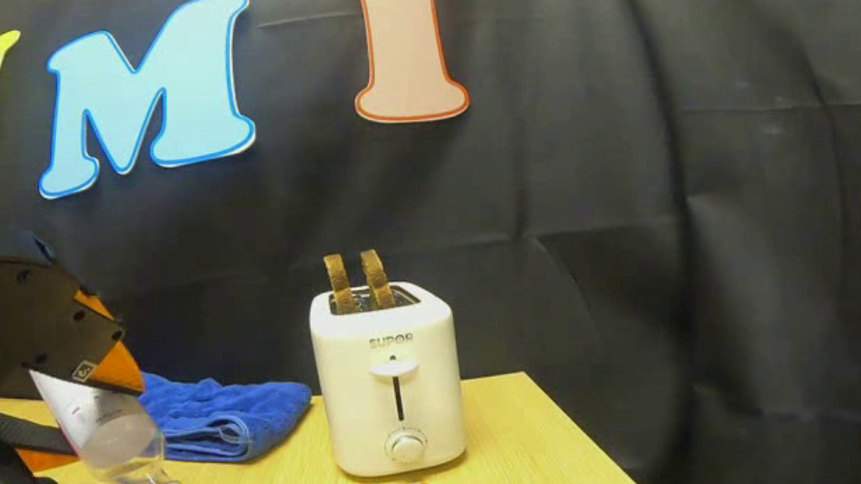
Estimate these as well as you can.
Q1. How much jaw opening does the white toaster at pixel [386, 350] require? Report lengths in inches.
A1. I'd put it at 4.5 inches.

